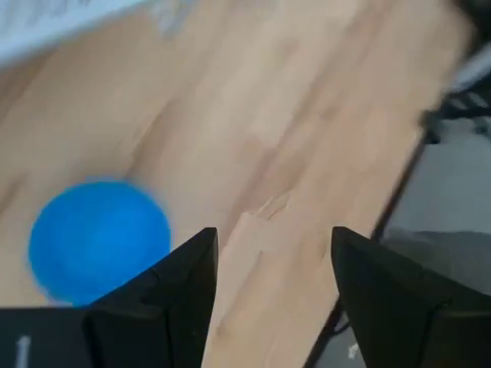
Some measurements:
What advance is still needed to bring the fingertips level with the blue bowl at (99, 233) (millimetres)?
200
Which way, and how far, should the hand shift sideways to be centered on the blue bowl (millimetres)? Use signs: + is right.
-160
